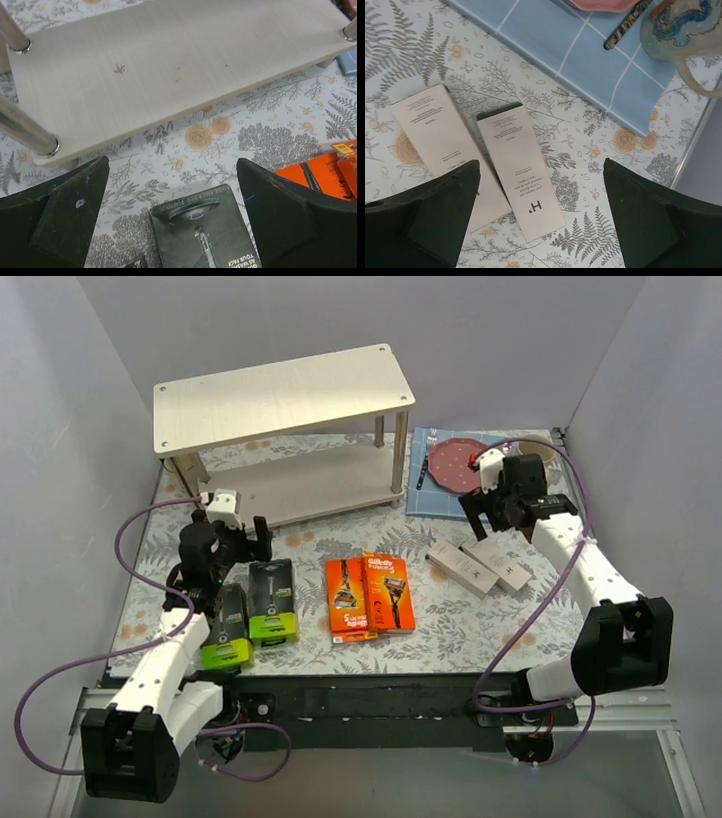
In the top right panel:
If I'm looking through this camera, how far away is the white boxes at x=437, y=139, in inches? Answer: 9.0 inches
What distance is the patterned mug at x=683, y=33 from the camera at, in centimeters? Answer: 23.6 centimeters
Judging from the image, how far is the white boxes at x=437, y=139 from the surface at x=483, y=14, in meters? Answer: 0.143 meters
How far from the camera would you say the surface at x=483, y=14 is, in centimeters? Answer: 23.7 centimeters
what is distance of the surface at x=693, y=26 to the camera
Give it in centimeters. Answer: 22.2 centimeters
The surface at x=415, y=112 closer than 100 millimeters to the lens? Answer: nope
